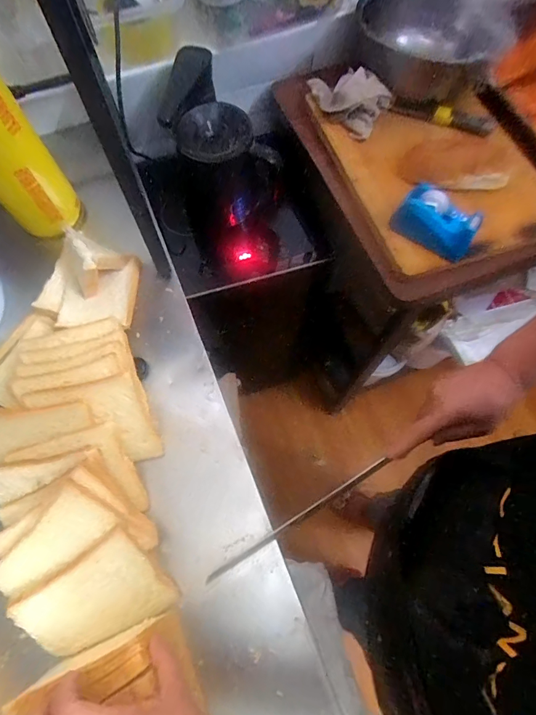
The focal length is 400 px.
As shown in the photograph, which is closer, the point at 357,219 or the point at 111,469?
the point at 111,469

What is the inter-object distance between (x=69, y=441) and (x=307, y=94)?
667mm

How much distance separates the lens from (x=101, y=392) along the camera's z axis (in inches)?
16.95

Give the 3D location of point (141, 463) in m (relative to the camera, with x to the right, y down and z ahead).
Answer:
(-0.152, 0.128, 0.476)

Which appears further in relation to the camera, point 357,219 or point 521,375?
point 357,219

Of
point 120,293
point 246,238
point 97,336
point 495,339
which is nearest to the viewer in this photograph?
point 97,336

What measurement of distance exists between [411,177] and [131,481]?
1.987 ft

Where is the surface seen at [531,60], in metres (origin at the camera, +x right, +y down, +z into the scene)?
(0.531, -0.596, 0.795)

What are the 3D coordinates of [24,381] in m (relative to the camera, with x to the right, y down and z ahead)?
(-0.270, 0.027, 0.440)

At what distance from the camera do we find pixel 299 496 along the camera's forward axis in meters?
1.25

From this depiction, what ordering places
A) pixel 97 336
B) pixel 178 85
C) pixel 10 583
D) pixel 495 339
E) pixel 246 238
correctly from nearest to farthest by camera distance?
pixel 10 583 → pixel 97 336 → pixel 178 85 → pixel 246 238 → pixel 495 339

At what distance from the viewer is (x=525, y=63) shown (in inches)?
31.25

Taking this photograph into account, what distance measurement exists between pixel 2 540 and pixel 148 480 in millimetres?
148

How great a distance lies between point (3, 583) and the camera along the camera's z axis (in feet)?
1.23

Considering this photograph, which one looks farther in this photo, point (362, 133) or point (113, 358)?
point (362, 133)

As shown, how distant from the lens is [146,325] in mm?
543

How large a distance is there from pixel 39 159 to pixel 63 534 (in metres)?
0.46

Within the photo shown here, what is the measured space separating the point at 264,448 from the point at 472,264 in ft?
2.88

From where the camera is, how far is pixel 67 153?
688mm

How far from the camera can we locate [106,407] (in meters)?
0.44

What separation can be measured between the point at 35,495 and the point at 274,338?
0.77m

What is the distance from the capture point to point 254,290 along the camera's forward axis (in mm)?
985

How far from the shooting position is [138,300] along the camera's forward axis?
1.812 feet
